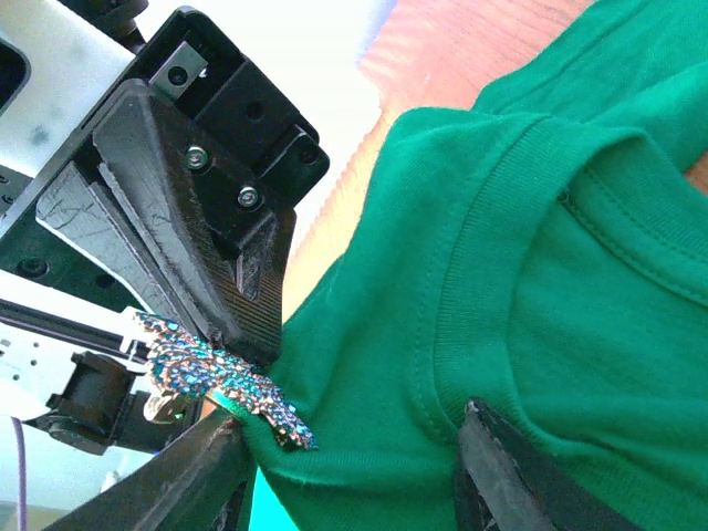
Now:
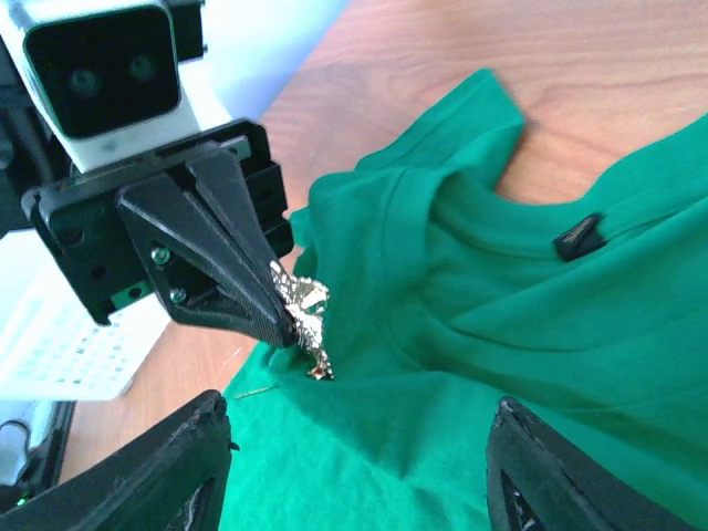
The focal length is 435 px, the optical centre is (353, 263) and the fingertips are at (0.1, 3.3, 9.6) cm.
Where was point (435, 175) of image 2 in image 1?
[591, 136]
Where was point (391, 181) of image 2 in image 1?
[506, 136]
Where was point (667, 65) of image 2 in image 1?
out of view
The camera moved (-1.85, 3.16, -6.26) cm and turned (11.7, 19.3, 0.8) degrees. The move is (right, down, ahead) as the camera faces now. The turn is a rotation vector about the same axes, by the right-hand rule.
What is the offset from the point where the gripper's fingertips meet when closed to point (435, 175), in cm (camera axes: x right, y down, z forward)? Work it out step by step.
Same point in image 1: (591, 136)
Lens distortion: small
Without the rotation = (591, 136) rotated by (-11.7, -19.3, -0.8) degrees = (419, 235)
Parallax in y = 235 - 175 = 60 px
Pixels from centre = 235 - 263 = -28 px
Depth = (focal length * move down - pixels from centre * move ahead) / parallax = (435 * 3.16 - (-28) * (-6.26)) / 60 = (1374.6 - 175.28) / 60 = 1199.32 / 60 = 20.0 cm
Right of the camera = (x - centre x) * depth / focal length = (435 - 353) * 20.0 / 435 = 3.8 cm
Down from the camera = (y - centre y) * depth / focal length = (175 - 263) * 20.0 / 435 = -4.0 cm
Offset = (right, down, depth) - fingertips = (3.8, -4.0, 20.0) - (0.1, 3.3, 9.6) = (3.7, -7.3, 10.4) cm
Between the fingers? no
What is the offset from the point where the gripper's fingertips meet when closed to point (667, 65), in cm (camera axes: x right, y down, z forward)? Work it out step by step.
Same point in image 1: out of view, so can't triangulate
Estimated depth: about 17.0 cm
Right of the camera: about 12.5 cm
Down from the camera: about -7.8 cm
Offset = (right, down, depth) - fingertips = (12.5, -7.8, 17.0) - (0.1, 3.3, 9.6) = (12.4, -11.1, 7.4) cm
Between the fingers? no
